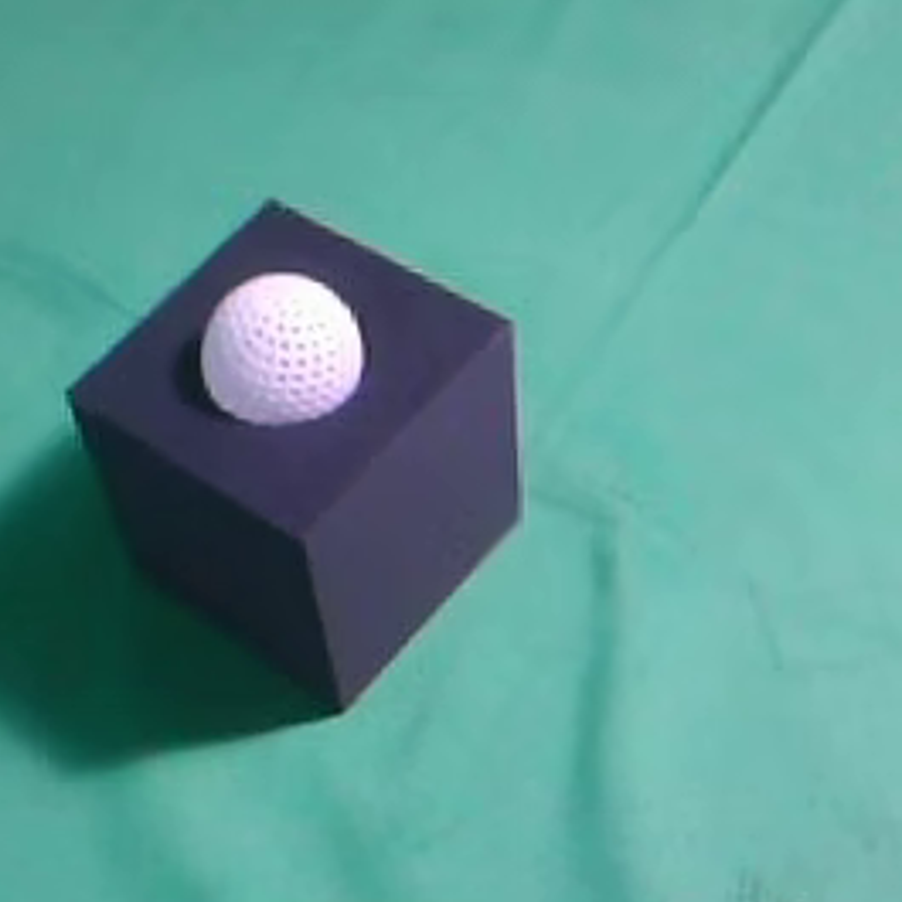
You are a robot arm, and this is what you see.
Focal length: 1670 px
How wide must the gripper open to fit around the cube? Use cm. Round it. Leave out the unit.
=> 11
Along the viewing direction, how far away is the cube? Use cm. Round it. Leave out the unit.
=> 39
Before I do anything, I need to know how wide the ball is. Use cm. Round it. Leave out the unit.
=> 4
